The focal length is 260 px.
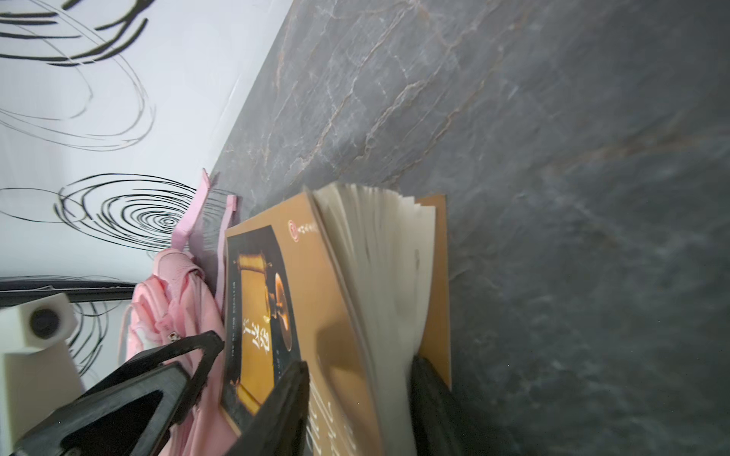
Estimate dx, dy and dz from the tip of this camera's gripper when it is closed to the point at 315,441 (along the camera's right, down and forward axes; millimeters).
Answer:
(-17, 36, 14)

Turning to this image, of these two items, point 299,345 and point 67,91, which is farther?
point 67,91

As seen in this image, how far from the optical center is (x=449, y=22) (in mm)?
109

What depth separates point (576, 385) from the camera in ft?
0.22

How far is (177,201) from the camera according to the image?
50.6cm

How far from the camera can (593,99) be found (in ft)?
0.23

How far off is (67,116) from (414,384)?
1.605ft

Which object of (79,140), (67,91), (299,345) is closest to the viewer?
(299,345)

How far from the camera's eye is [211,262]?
0.34 meters

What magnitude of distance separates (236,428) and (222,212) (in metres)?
0.23

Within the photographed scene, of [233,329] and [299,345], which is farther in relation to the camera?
[233,329]

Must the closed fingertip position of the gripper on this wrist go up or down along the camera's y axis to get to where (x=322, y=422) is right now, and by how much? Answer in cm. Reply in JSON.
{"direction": "down", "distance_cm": 2.5}

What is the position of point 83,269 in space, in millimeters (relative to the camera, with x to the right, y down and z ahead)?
(-720, 106, 670)

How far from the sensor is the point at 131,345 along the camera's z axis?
29.2 centimetres

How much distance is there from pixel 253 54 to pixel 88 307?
3.026 ft

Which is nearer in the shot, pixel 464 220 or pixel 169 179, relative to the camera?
pixel 464 220

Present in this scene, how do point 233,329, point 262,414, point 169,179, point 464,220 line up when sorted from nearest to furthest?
1. point 262,414
2. point 464,220
3. point 233,329
4. point 169,179

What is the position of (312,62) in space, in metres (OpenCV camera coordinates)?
(-0.034, -0.118, 0.196)

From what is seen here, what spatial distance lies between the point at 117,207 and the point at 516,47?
2.147ft

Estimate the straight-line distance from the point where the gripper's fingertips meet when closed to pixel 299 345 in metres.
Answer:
0.04

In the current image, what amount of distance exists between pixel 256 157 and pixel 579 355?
0.27 meters

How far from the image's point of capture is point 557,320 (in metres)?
0.07

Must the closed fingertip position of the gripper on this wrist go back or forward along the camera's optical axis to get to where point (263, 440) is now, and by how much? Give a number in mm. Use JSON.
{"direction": "back", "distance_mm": 36}

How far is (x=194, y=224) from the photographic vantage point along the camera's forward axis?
1.503 feet

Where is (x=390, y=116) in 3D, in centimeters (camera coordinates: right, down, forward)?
(1.7, -5.2, 12.9)

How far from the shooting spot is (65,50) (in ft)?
0.87

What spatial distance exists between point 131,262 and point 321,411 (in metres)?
0.83
